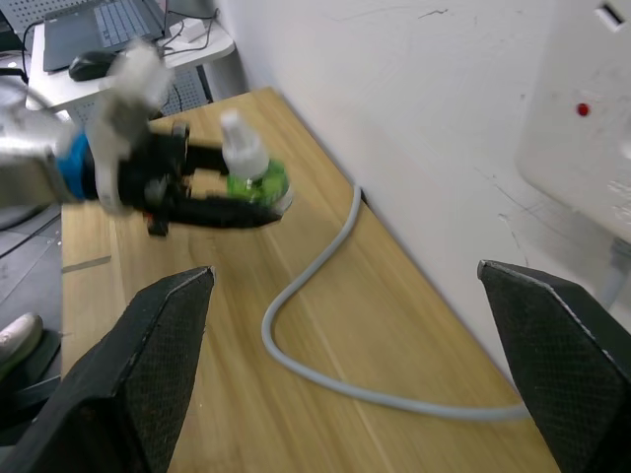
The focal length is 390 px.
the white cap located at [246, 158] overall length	56 millimeters
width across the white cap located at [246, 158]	32 millimeters
